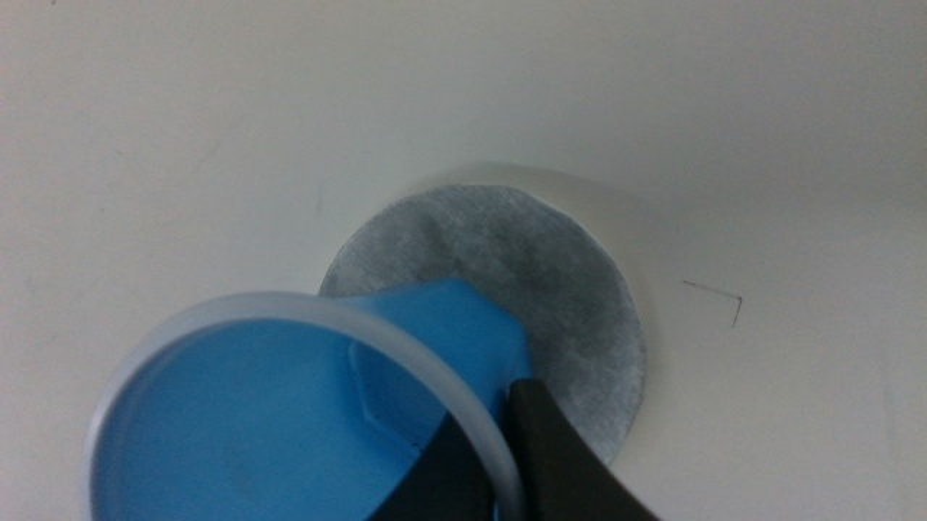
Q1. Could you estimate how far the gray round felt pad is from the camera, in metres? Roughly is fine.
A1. 0.16

